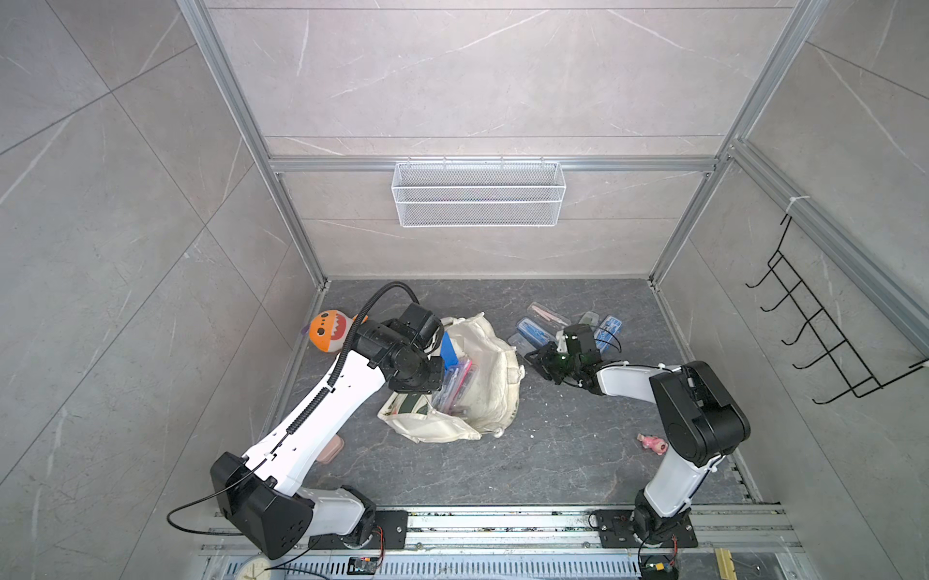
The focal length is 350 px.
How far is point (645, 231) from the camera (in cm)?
112.8
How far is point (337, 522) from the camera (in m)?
0.588
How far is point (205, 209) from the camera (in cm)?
74.1
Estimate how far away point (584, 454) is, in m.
0.858
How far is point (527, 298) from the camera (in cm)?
117.9
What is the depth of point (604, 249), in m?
1.180
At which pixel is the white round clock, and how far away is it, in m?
(253, 565), 0.678 m
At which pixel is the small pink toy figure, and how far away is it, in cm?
(654, 443), 84.2 cm
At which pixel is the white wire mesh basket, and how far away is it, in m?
(475, 198), 1.024 m
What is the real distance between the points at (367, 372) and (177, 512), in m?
0.237
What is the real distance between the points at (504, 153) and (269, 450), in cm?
83.8
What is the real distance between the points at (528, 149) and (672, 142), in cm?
37.2
